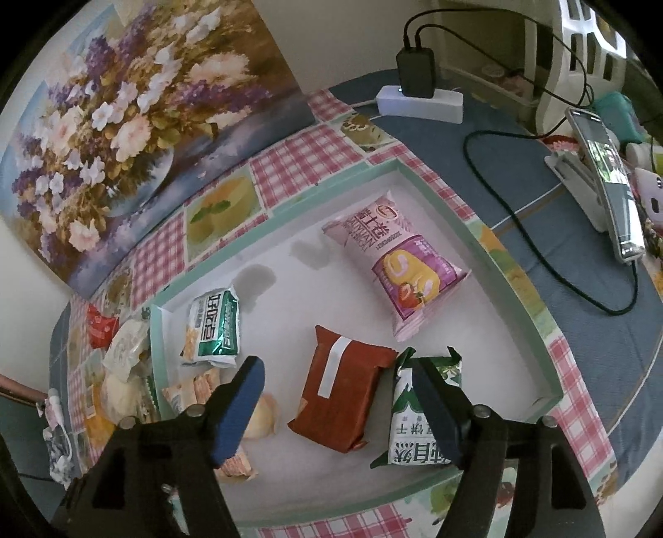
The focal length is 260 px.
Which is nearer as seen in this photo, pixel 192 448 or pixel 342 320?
pixel 192 448

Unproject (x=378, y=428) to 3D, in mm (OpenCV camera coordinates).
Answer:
(29, 93, 153)

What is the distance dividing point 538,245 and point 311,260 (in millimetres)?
204

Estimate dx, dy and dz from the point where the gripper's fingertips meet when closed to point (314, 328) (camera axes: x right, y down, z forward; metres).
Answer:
(-0.018, -0.008, 0.065)

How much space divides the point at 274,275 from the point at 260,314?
0.038 meters

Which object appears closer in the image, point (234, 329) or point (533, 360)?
point (533, 360)

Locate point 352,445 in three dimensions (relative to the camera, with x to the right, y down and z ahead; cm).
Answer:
(1.0, 9.3, 13.4)

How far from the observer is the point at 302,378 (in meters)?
0.181

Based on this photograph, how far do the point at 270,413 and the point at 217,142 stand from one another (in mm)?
346

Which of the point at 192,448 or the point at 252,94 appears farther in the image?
the point at 252,94

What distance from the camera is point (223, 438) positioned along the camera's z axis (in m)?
0.065

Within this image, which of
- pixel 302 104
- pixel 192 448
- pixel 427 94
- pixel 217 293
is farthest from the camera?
pixel 302 104

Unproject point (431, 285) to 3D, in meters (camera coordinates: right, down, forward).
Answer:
(0.059, -0.004, 0.150)

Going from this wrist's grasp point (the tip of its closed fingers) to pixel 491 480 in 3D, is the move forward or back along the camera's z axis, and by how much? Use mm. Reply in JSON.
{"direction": "back", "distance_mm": 90}

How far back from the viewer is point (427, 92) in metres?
0.227

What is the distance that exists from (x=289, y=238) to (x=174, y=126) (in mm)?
255

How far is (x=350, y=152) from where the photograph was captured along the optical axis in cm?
26.3

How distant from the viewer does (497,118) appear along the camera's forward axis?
233 millimetres

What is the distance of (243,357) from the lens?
0.201m

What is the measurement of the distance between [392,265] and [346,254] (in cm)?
6.2

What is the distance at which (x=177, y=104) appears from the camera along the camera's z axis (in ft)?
0.733

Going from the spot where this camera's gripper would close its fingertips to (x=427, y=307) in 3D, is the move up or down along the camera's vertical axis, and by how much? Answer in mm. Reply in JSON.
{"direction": "up", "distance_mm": 26}

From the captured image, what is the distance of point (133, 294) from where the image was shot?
11.46 inches

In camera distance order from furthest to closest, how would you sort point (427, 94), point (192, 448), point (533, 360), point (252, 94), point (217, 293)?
1. point (252, 94)
2. point (427, 94)
3. point (217, 293)
4. point (533, 360)
5. point (192, 448)

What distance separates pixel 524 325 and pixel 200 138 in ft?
1.373

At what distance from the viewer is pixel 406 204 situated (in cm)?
21.0

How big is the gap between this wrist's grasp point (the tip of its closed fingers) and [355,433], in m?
0.049
